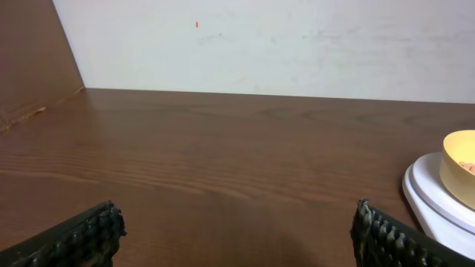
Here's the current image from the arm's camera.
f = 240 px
Prompt: Estimate depth: the pale yellow bowl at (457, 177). Give it in mm.
Response: approx. 256 mm

Prompt: State the lateral offset of the scale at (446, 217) with respect to the gripper tips. Give it in mm.
Response: right: 223 mm

Prompt: How far does the hand need to go straight ahead to be even with the scale (mm)?
Response: approx. 121 mm

Prompt: Is the pale yellow bowl sitting left or right of the fingertips?
Response: right

